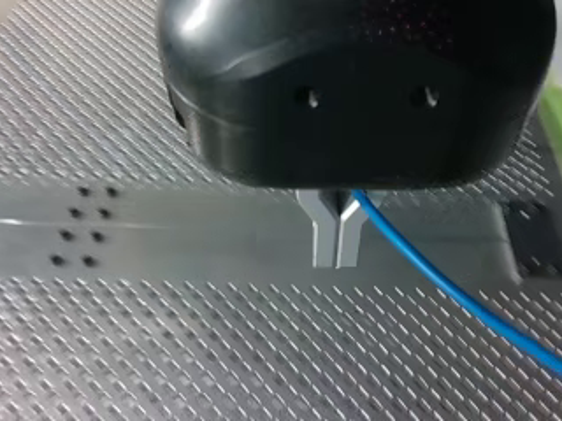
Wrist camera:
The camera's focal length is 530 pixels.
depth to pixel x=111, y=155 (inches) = 24.2
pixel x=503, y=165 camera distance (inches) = 24.3
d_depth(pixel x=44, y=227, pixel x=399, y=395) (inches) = 4.2
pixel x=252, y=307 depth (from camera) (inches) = 19.3
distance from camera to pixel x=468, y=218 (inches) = 22.2
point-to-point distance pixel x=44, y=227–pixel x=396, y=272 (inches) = 13.9
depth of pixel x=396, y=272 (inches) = 20.4
